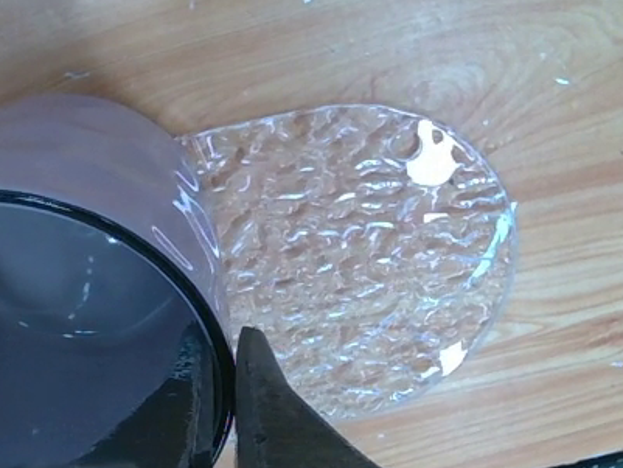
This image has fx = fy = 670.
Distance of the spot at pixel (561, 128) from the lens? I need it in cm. 22.1
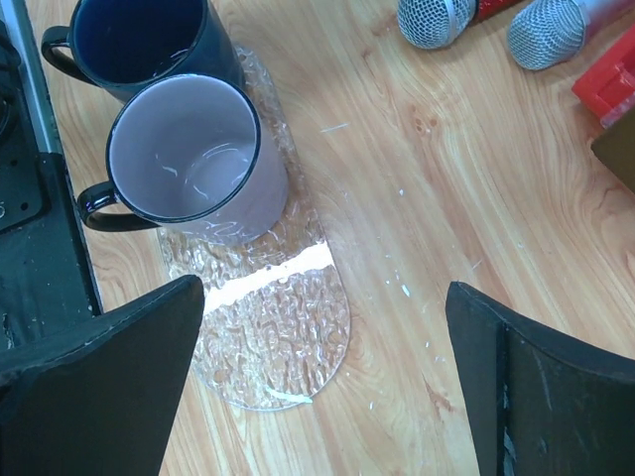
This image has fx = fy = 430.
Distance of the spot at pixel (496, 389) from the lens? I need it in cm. 9.7
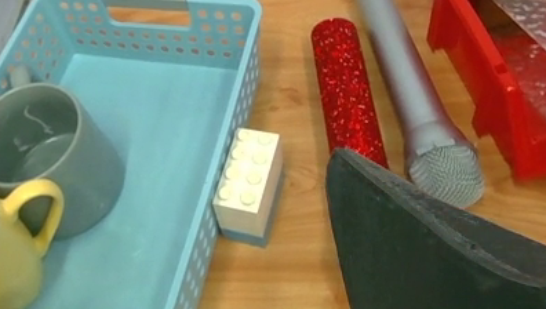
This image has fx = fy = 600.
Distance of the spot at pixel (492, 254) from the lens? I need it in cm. 9.3
